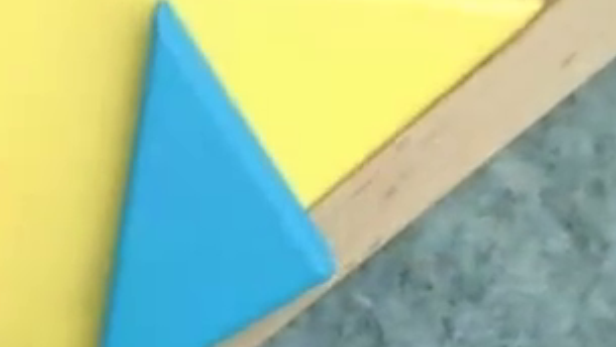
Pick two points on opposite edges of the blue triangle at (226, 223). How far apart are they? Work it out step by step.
True size ≈ 2.3 cm
Endpoints: (124, 206), (323, 240)
Apparent size = √((323 − 124)² + (240 − 206)²) = 202 px
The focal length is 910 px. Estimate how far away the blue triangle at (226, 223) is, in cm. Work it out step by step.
Distance = focal length × true size ÷ apparent size = 910 × 2.3 ÷ 202 = 10.4 cm
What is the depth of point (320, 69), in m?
0.10
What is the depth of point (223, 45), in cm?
10.1
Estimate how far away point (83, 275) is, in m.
0.11
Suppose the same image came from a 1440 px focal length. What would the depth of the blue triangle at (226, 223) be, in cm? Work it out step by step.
Distance = focal length × true size ÷ apparent size = 1440 × 2.3 ÷ 202 = 16.4 cm
